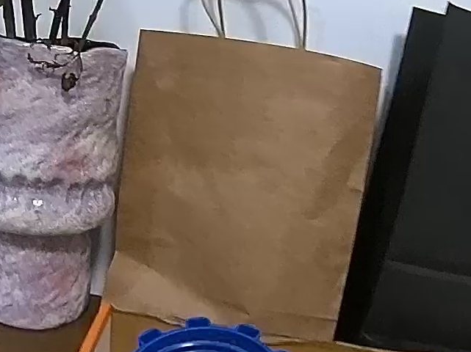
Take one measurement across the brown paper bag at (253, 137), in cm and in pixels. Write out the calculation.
Physical size ≈ 20.6 cm
Edge pixels: (127, 119), (368, 155)
Size in pixels = √((368 − 127)² + (155 − 119)²) = 244 px
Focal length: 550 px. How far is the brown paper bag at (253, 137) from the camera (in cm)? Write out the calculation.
Distance = focal length × physical size ÷ size in pixels = 550 × 20.6 ÷ 244 = 46.4 cm
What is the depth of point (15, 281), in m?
0.441
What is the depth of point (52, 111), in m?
0.382
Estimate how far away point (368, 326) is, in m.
0.424
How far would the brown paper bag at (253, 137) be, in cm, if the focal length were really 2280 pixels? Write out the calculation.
Distance = focal length × physical size ÷ size in pixels = 2280 × 20.6 ÷ 244 = 192.5 cm
